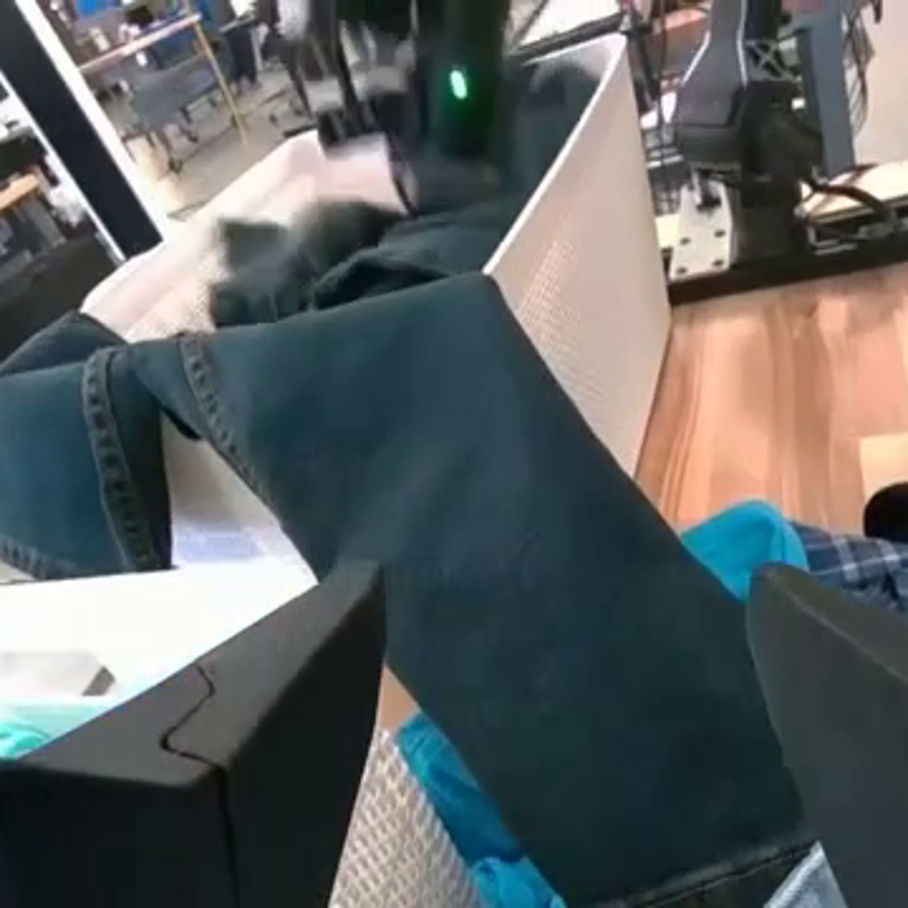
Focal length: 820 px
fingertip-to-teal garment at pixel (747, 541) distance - 29 cm
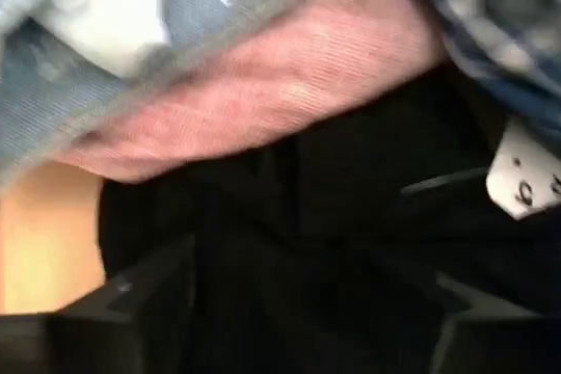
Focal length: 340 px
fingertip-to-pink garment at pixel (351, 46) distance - 6 cm
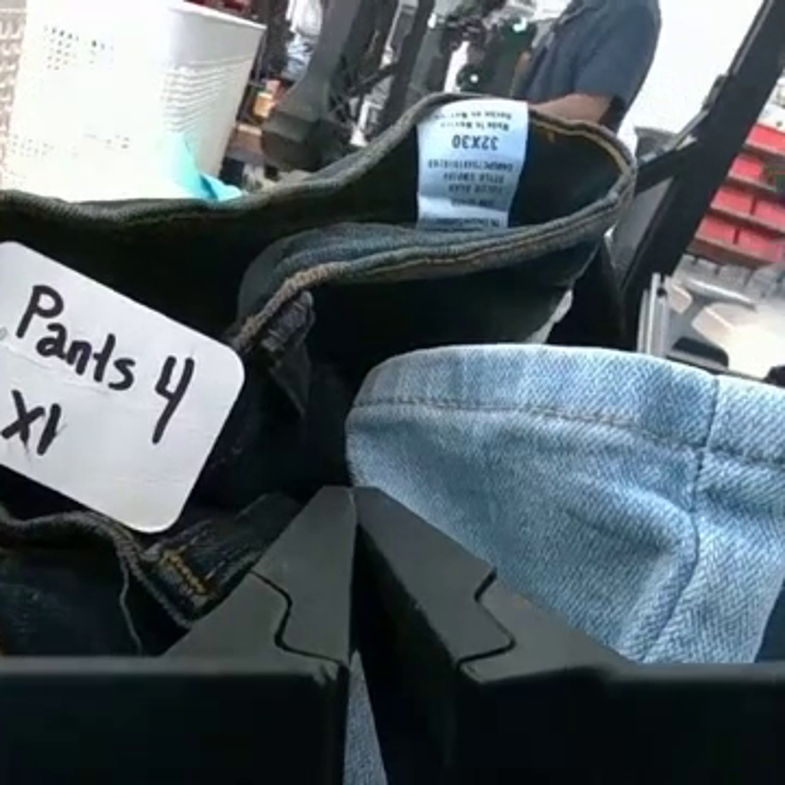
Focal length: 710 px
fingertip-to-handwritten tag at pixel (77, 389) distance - 5 cm
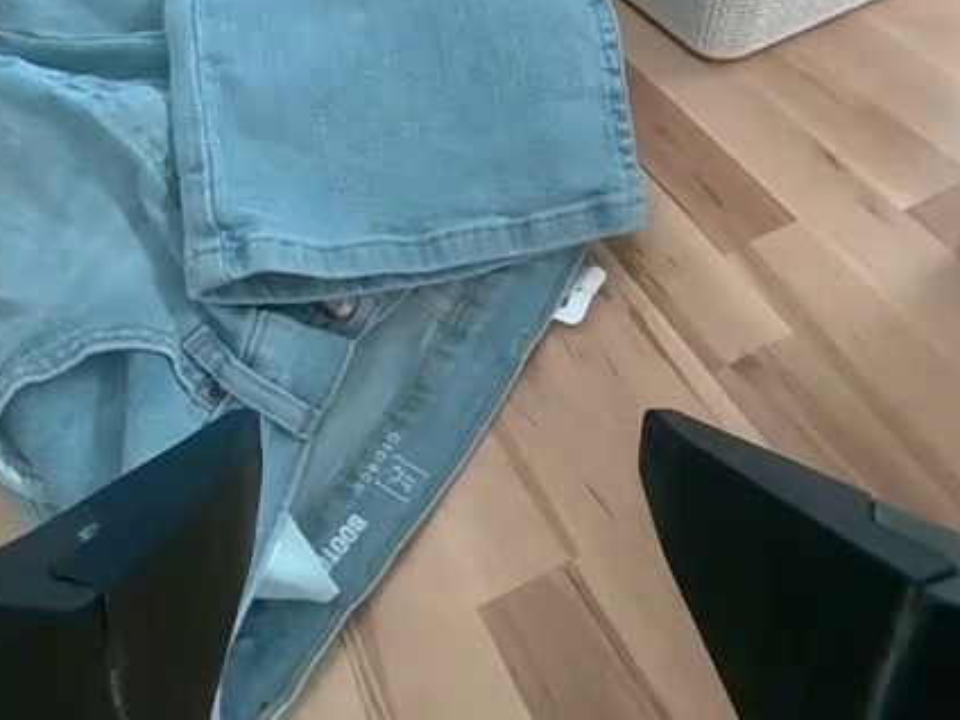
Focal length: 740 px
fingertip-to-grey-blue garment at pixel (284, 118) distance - 22 cm
